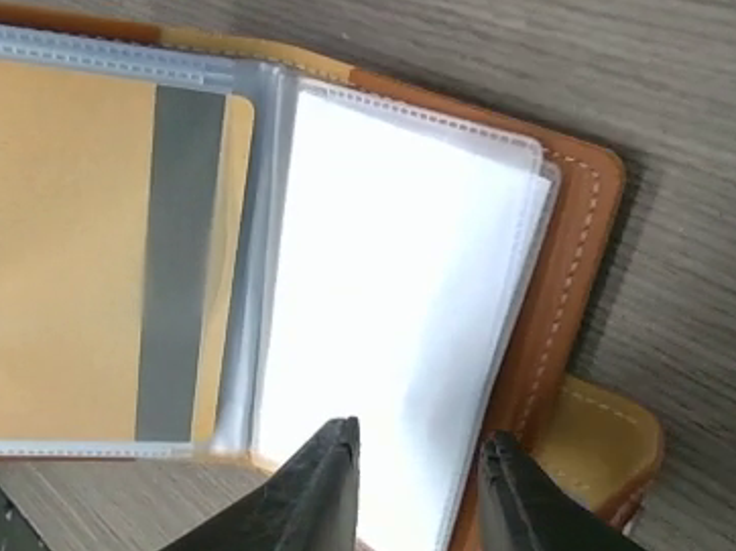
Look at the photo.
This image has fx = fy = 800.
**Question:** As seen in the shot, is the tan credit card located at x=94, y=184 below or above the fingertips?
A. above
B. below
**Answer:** A.

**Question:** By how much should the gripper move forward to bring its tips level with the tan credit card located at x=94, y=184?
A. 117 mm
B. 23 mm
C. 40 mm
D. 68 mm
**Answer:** C.

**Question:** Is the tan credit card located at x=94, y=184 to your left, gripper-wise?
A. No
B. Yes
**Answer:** B.

